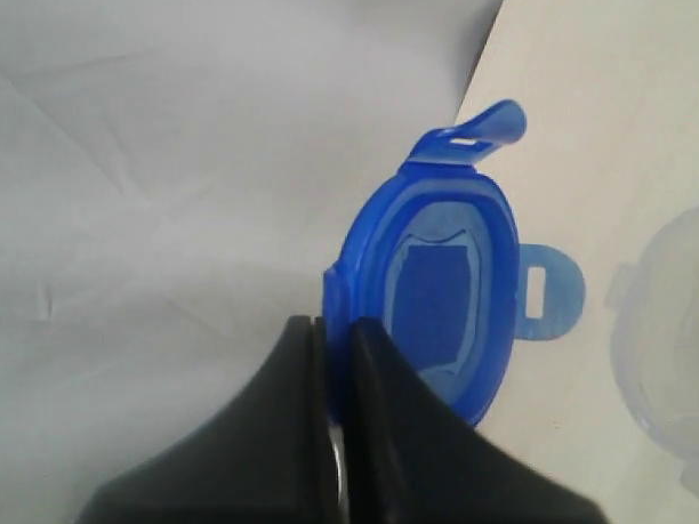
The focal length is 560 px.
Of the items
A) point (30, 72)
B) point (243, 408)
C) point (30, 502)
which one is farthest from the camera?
point (30, 502)

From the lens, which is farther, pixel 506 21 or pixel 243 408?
pixel 506 21

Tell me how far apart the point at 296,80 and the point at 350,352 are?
1.099 feet

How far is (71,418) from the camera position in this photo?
0.395 meters

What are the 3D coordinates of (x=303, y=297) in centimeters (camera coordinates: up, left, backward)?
(-2.9, 3.8, -46.5)

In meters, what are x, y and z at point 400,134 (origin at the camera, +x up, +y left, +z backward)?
(0.106, -0.042, -0.463)

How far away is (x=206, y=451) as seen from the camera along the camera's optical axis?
67 mm

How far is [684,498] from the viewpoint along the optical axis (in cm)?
31.3

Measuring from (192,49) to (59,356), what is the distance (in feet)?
0.720

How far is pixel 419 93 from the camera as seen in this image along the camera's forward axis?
0.460 meters

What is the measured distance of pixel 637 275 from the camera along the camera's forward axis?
34.6 centimetres

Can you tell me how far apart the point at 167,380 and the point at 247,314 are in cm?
7.5

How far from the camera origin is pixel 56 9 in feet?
1.004

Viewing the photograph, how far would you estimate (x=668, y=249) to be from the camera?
1.095ft

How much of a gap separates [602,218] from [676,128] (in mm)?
67

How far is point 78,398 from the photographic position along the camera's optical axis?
15.46 inches

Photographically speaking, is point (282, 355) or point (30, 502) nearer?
point (282, 355)

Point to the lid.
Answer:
(442, 289)
